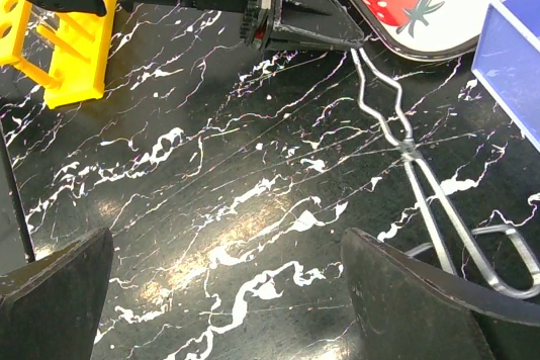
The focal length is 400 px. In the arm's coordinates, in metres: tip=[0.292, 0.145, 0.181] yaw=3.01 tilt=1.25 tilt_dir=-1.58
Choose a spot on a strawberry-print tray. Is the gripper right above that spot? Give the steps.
Strawberry-print tray: at (425, 4)
Where the gripper would land: (306, 287)
Offset right in the image: about 0.119 m
Offset up in the image: about 0.224 m
Image right, in the arm's axes = (cos(yaw), sin(yaw)) = (cos(3.01), sin(3.01)) = (-0.991, 0.131)
Image up, in the arm's axes = (-sin(yaw), cos(yaw)) = (-0.131, -0.991)
Move = offset right * image right + offset up * image up = 0.119 * (-0.991, 0.131) + 0.224 * (-0.131, -0.991) = (-0.147, -0.206) m
New position = tip + move = (0.292, 0.145) + (-0.147, -0.206) = (0.145, -0.061) m
Distance to move = sqrt((-0.147)^2 + (-0.206)^2) = 0.253 m
Lined up (within 0.02 m)? 0.253 >= 0.02, so no
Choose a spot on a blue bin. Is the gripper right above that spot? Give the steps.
Blue bin: at (511, 66)
Where the gripper would land: (306, 287)
Offset right in the image: about 0.150 m
Offset up in the image: about 0.127 m
Image right, in the arm's axes = (cos(yaw), sin(yaw)) = (cos(3.01), sin(3.01)) = (-0.991, 0.131)
Image up, in the arm's axes = (-sin(yaw), cos(yaw)) = (-0.131, -0.991)
Move = offset right * image right + offset up * image up = 0.150 * (-0.991, 0.131) + 0.127 * (-0.131, -0.991) = (-0.165, -0.106) m
New position = tip + move = (0.292, 0.145) + (-0.165, -0.106) = (0.127, 0.039) m
Distance to move = sqrt((-0.165)^2 + (-0.106)^2) = 0.196 m
Lined up (within 0.02 m)? 0.196 >= 0.02, so no
